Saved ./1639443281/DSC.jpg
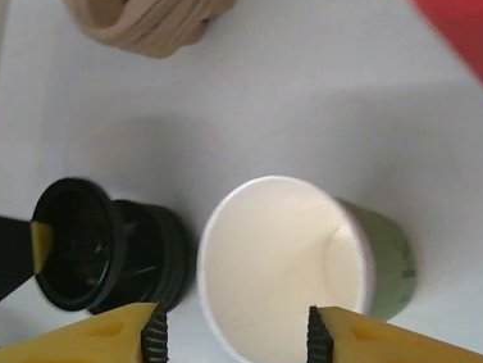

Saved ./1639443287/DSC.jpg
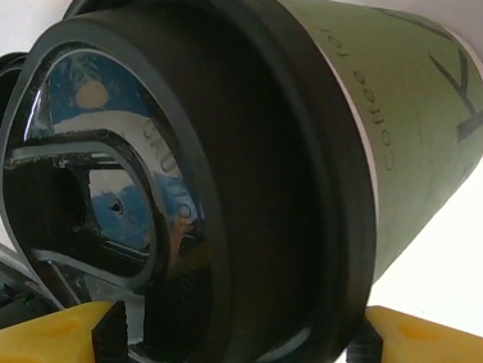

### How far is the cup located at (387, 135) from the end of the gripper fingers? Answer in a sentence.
The gap is 4.5 cm.

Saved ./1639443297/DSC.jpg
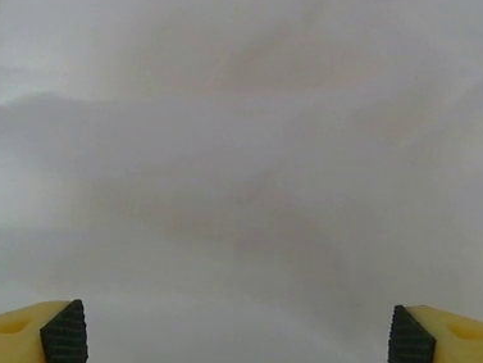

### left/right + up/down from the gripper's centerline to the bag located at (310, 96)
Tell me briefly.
Just 1.8 cm to the right and 2.7 cm up.

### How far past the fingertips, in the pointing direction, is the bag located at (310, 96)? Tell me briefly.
About 4.9 cm, forward only.

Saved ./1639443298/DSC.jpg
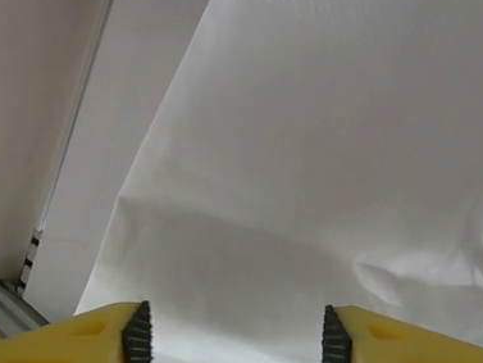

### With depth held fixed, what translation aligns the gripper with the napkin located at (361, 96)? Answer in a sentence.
Adjust 2.9 cm to the right and 3.0 cm up.

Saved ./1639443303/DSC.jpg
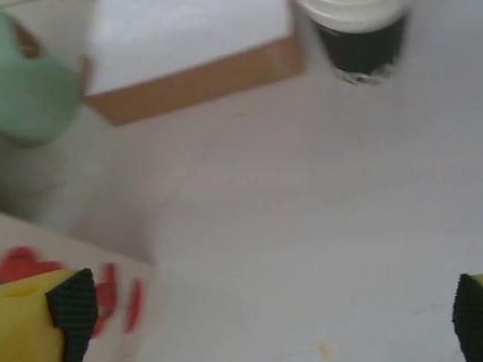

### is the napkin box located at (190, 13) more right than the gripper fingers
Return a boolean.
false

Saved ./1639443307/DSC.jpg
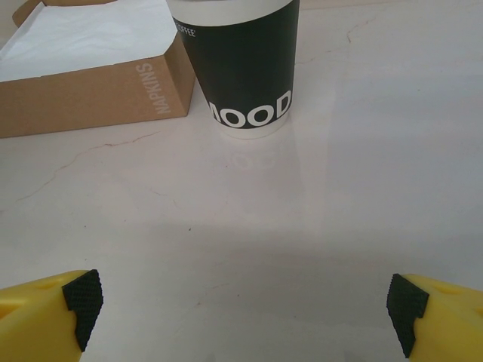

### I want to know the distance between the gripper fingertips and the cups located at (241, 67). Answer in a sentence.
I estimate 13.2 cm.

